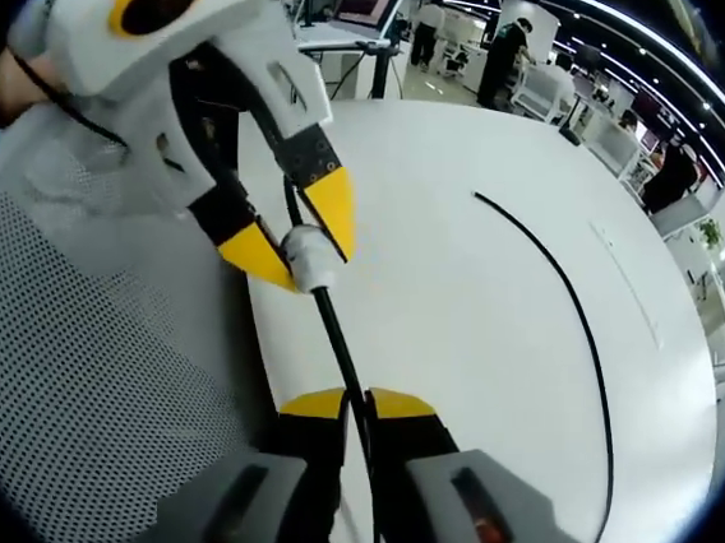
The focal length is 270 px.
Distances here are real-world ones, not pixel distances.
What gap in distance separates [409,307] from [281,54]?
0.214 m

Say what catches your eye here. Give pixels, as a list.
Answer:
- thin black cable [337, 333]

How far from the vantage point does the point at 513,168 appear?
42.5cm

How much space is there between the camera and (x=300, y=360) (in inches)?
7.88

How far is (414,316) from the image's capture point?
234mm

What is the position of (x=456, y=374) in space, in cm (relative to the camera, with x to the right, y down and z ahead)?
(8.0, 8.7, 20.8)

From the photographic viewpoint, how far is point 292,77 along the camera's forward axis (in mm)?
81

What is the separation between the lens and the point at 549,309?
25.7 cm

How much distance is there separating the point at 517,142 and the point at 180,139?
67.7 cm

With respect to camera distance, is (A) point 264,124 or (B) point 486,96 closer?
(A) point 264,124

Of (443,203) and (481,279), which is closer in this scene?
(481,279)

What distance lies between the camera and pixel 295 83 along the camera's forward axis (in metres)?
0.083

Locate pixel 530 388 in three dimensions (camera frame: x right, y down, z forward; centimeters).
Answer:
(16.0, 11.1, 20.4)

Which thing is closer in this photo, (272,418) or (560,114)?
(272,418)

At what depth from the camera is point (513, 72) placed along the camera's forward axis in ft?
7.054

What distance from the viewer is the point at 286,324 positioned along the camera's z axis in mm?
215

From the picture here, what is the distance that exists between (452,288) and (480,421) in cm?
13.0

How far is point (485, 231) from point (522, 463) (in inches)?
10.49
